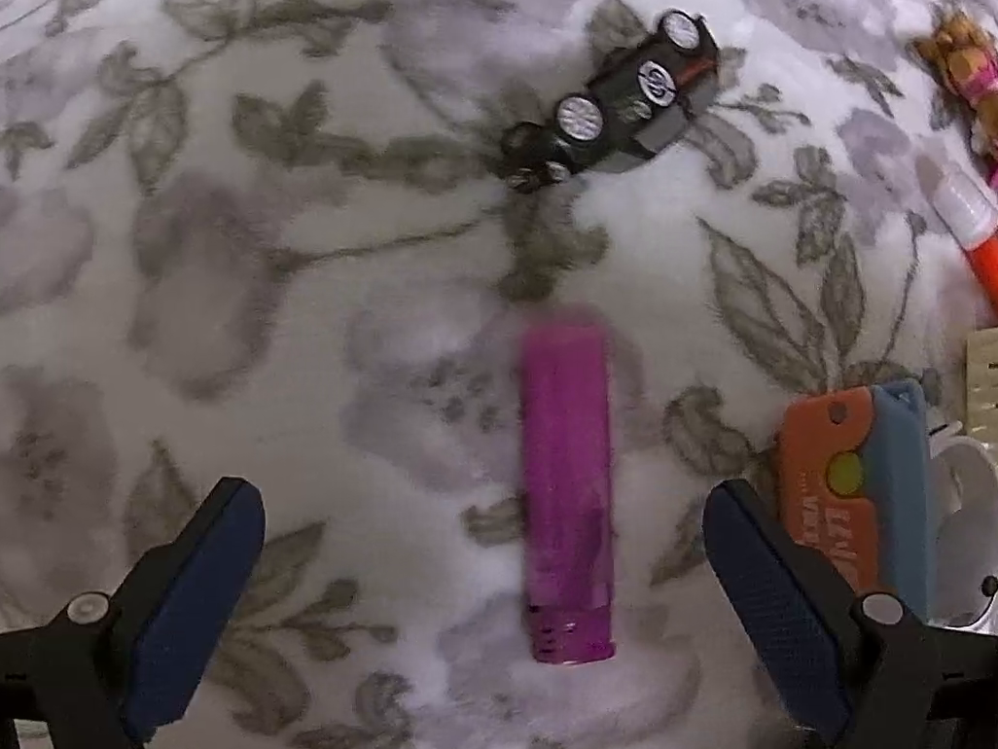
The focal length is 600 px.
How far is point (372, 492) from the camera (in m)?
0.14
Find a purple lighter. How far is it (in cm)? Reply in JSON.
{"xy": [565, 402], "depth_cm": 13.5}
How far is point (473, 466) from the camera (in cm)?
13.9
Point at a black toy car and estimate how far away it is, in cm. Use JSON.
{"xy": [657, 86], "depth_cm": 13.5}
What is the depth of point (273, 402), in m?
0.14
